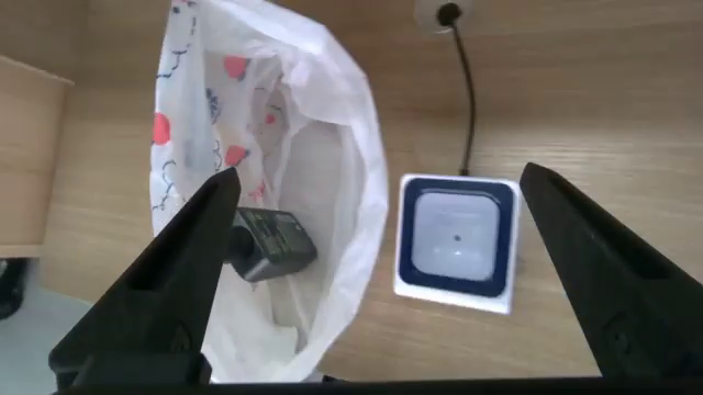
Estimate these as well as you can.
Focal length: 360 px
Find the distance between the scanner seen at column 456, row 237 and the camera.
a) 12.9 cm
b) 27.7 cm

b)

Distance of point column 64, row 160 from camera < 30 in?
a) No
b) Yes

b)

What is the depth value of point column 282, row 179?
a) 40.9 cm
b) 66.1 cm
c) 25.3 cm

a)

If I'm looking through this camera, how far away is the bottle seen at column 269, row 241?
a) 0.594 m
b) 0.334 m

b)

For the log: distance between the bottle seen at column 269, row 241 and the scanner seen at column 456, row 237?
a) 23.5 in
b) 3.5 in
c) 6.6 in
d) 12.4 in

c)

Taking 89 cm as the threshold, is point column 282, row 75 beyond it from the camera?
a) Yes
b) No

b)

